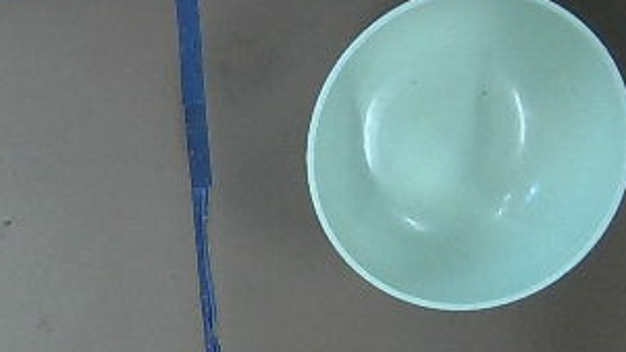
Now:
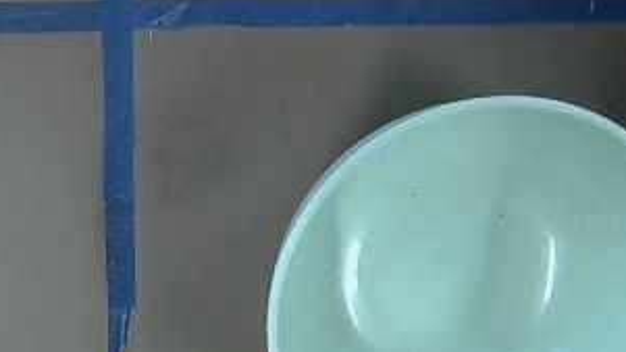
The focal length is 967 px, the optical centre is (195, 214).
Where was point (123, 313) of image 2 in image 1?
[203, 191]
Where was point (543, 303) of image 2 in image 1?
[519, 155]
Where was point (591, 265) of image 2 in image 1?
[554, 122]
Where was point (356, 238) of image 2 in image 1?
[374, 119]
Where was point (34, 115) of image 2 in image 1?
[128, 44]
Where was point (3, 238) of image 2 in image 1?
[111, 139]
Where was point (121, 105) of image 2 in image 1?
[191, 32]
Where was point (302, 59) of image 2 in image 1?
out of view
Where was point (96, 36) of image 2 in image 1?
out of view
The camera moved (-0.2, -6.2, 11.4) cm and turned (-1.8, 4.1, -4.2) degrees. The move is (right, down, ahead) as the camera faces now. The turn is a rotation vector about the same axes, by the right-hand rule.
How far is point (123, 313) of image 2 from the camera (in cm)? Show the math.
Match in image 1: (203, 191)
Lens distortion: small
With the camera's turn undone = (203, 191) rotated by (1.8, -4.1, 4.2) degrees = (137, 159)
Disparity in y = 159 - 313 = -154 px
Pixels from centre = 159 - 214 = -55 px
Depth = (focal length * move down - pixels from centre * move ahead) / disparity = (967 * (-6.2) - (-55) * 11.4) / (-154) = (-5995.4 - (-627)) / (-154) = -5368.4 / (-154) = 34.9 cm
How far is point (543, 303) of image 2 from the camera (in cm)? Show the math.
Match in image 1: (519, 155)
Lens distortion: small
With the camera's turn undone = (519, 155) rotated by (1.8, -4.1, 4.2) degrees = (449, 147)
Disparity in y = 147 - 303 = -156 px
Pixels from centre = 147 - 214 = -67 px
Depth = (focal length * move down - pixels from centre * move ahead) / disparity = (967 * (-6.2) - (-67) * 11.4) / (-156) = (-5995.4 - (-763.8)) / (-156) = -5231.6 / (-156) = 33.5 cm
